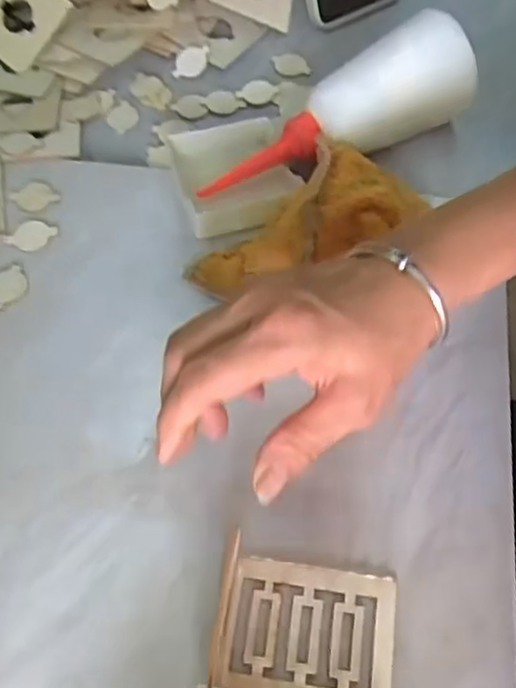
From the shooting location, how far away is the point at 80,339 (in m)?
0.375

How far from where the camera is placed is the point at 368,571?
12.47 inches

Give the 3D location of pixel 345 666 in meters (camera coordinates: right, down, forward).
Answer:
(0.039, 0.144, 0.292)

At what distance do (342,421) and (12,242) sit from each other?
254mm

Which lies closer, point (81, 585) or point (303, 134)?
point (81, 585)

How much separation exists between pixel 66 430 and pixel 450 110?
31.1 cm

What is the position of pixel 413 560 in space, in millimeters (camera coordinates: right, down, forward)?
(74, 104, 317)

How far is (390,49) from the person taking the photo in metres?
0.415

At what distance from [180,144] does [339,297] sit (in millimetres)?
222

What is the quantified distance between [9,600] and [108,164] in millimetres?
284

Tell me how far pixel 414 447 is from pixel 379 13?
1.179 feet

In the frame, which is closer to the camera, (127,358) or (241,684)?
(241,684)

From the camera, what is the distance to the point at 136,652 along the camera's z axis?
297 millimetres

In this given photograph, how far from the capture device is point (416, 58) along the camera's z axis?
41.9 centimetres

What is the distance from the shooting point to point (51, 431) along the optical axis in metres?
0.351

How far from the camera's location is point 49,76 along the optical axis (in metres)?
0.500

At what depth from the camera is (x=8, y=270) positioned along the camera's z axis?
402 millimetres

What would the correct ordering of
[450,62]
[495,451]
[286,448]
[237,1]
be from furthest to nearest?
[237,1] → [450,62] → [495,451] → [286,448]

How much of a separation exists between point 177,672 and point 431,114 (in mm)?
361

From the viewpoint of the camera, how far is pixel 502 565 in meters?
0.315

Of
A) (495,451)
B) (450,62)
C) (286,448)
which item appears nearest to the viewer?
(286,448)

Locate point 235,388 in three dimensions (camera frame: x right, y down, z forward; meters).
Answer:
(-0.009, 0.018, 0.265)
